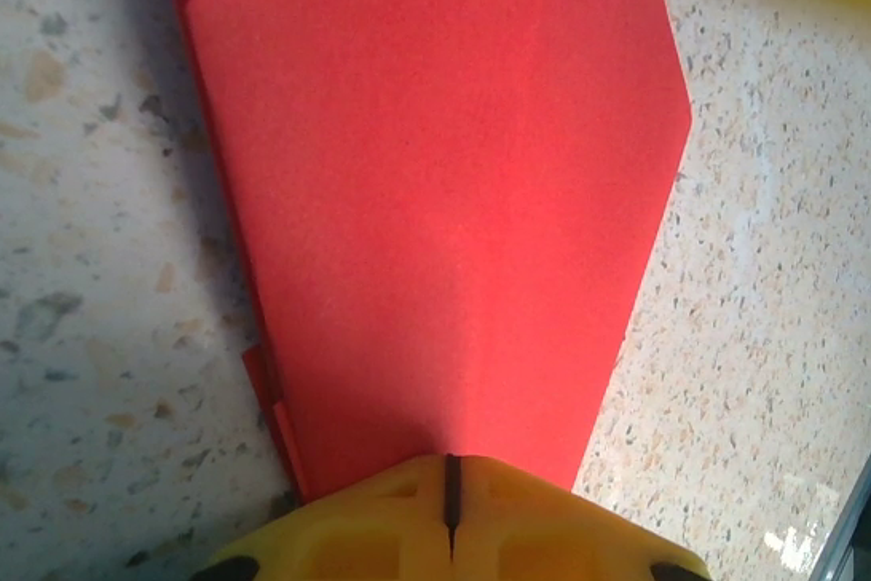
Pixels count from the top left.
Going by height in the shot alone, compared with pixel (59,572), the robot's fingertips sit higher.
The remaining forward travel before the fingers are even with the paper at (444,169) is 12 mm.
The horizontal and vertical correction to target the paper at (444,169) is 1 mm left and 46 mm up.
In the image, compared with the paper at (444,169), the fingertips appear lower.
